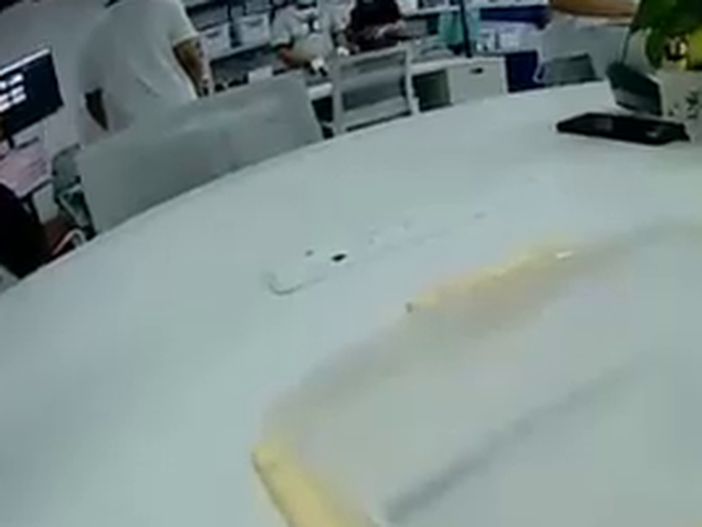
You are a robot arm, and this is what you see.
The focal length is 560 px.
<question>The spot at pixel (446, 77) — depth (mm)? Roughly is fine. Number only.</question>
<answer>3239</answer>
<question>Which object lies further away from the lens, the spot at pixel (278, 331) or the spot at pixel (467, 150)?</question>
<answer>spot at pixel (467, 150)</answer>
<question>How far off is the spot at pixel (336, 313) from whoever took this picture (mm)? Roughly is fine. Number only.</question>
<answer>345</answer>
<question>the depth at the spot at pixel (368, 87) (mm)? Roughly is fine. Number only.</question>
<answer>3119</answer>
